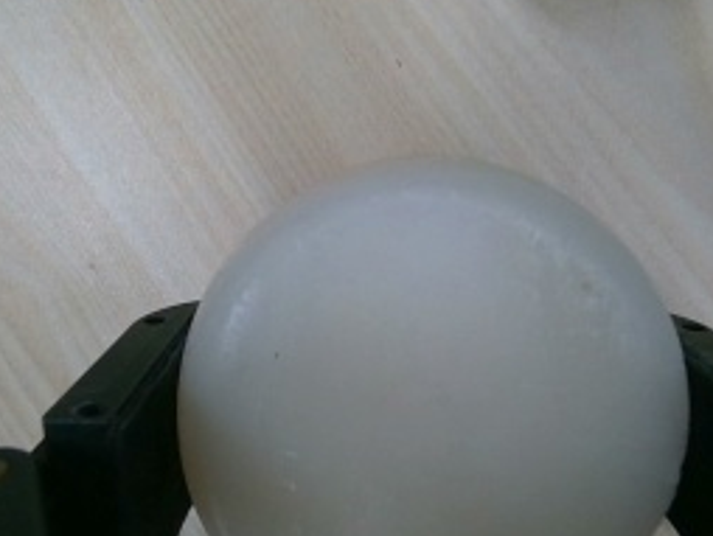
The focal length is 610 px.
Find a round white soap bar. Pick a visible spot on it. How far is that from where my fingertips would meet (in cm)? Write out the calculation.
Where the fingertips would meet: at (401, 329), depth ≈ 11.2 cm
Round white soap bar: at (433, 391), depth ≈ 7.1 cm
Forward = object depth - fingertip depth = 7.1 - 11.2 = -4.1 cm
Right of the fingertips ≈ 0.1 cm
Down from the fingertips ≈ 0.5 cm
Distance = √(forward² + right² + down²) = √((-4.1)² + 0.1² + 0.5²) = 4.1 cm
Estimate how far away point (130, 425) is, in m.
0.07
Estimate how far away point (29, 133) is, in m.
0.16
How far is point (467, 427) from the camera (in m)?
0.07
